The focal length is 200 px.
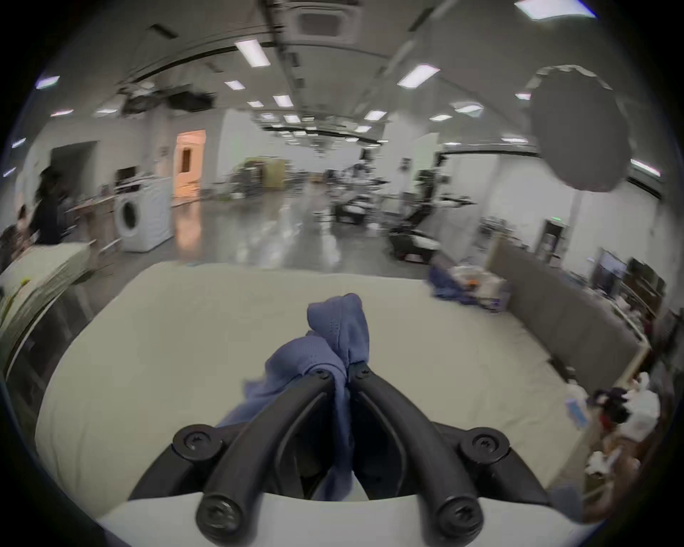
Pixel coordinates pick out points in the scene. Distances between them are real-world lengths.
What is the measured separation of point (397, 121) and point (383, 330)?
636.3 centimetres

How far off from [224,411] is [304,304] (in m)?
0.48

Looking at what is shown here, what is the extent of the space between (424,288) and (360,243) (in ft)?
7.81

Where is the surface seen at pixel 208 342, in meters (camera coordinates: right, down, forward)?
(-0.391, 0.200, 0.488)

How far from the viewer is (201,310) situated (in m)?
0.60

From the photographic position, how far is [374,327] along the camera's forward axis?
692 millimetres

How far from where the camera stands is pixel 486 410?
39.0cm

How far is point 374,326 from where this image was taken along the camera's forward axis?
0.70 m

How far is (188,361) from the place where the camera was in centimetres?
40.8

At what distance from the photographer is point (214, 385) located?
37.6cm

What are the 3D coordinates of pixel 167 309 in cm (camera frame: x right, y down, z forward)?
(-64.0, 12.9, 55.3)

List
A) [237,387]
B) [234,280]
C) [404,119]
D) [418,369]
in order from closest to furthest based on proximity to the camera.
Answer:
[237,387], [418,369], [234,280], [404,119]

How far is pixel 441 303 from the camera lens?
92.1 centimetres

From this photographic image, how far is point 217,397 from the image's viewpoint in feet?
1.16

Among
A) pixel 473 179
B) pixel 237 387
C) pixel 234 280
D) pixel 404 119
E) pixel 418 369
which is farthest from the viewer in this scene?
pixel 404 119

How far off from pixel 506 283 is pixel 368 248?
2349 mm

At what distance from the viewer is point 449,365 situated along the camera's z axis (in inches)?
21.77

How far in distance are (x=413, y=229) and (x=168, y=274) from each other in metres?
2.66

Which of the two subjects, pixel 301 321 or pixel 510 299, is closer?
pixel 301 321

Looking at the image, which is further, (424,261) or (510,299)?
(424,261)

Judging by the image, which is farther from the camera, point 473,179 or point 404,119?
point 404,119

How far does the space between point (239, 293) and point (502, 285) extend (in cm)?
132.7

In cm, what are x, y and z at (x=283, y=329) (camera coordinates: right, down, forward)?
(-18.8, 17.5, 61.0)
